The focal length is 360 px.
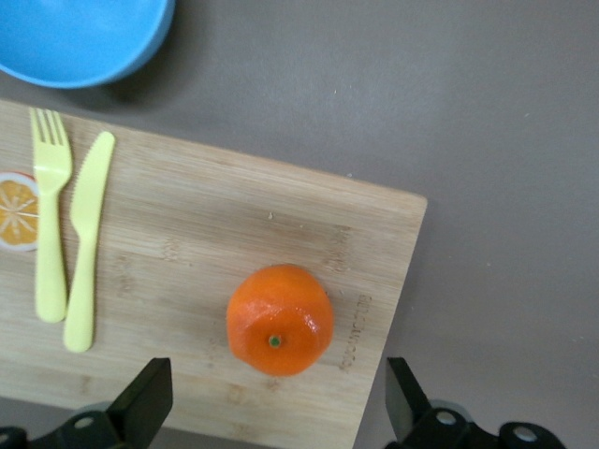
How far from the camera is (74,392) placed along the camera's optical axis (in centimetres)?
29.4

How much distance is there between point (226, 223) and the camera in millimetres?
267

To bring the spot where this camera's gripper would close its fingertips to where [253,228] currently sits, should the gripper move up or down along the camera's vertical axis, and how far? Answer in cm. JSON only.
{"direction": "up", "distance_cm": 6.2}

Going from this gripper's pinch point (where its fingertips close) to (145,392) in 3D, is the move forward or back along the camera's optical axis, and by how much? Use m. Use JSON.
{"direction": "back", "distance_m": 0.039}

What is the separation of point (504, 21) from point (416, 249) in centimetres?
17.4

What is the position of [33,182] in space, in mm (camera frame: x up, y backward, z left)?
(32, -254, 190)

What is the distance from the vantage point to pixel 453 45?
25.6 cm

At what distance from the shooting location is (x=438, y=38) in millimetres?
255

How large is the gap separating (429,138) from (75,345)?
31.4 cm

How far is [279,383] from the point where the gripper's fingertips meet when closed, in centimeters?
14.6

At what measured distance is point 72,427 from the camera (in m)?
0.101

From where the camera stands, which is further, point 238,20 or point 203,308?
point 203,308

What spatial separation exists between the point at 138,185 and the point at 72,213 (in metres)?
0.051

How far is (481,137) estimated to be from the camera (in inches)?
10.60

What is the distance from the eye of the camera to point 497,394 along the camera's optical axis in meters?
0.314

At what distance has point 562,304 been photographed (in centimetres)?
29.8

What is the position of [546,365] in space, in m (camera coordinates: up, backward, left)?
(-0.118, -0.310, -0.210)

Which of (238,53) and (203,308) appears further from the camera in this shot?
(203,308)

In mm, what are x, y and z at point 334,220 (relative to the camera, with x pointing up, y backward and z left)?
(6, -267, -24)

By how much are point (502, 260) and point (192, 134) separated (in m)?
0.260

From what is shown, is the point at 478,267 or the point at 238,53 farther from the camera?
the point at 478,267

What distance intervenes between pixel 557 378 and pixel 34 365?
437 millimetres

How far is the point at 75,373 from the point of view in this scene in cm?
29.0

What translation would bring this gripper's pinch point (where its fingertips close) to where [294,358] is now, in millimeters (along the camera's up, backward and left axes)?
(-21, -66, -5)

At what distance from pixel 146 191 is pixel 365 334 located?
19.8cm
